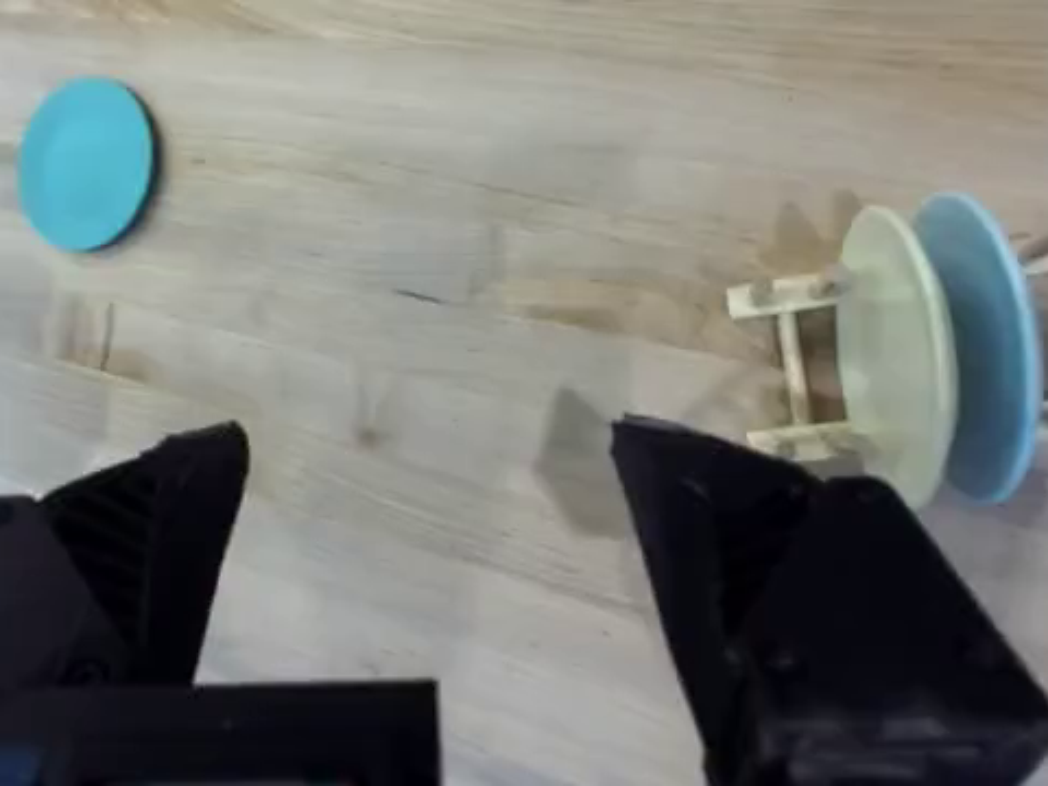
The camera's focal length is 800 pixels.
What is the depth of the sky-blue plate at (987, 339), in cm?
26.5
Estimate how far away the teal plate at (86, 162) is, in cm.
53.0
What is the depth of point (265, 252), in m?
0.48
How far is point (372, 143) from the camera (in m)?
0.46
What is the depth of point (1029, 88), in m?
0.34
